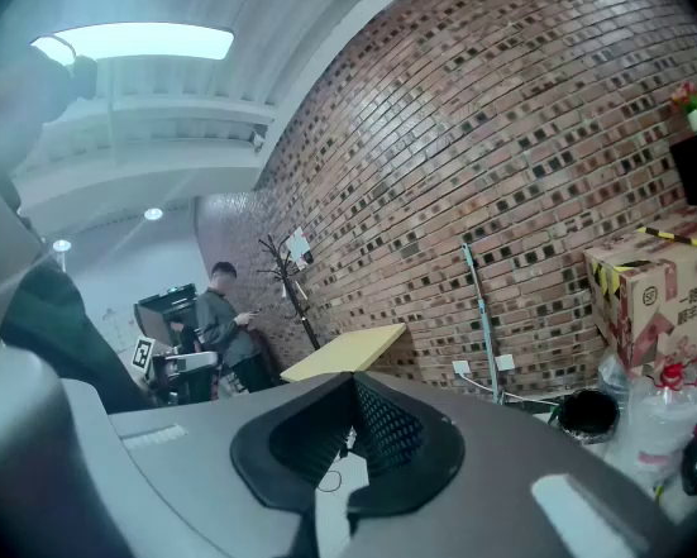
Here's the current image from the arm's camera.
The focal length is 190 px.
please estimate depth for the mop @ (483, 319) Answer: 75 cm from the camera.
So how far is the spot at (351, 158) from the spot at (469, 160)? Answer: That's roughly 67 cm.
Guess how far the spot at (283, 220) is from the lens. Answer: It's 168 cm away.
